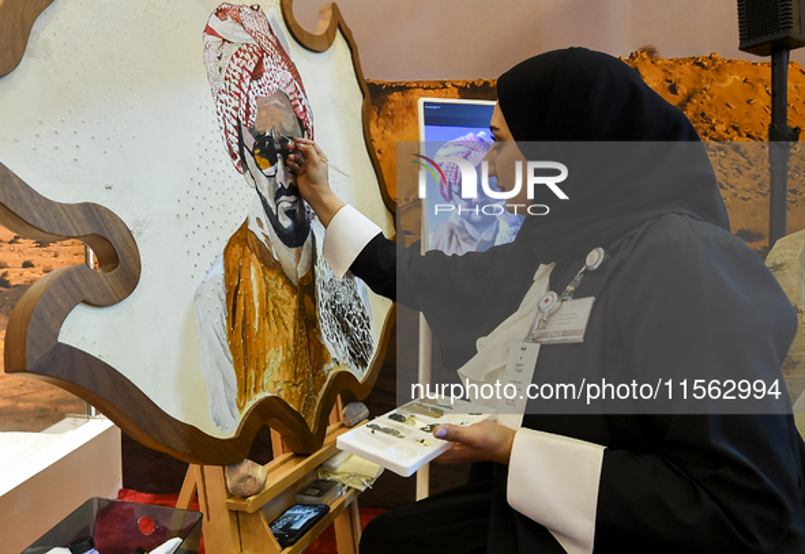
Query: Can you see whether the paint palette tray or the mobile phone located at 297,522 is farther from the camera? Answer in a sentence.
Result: Measured from the camera, the farther of the paint palette tray and the mobile phone located at 297,522 is the mobile phone.
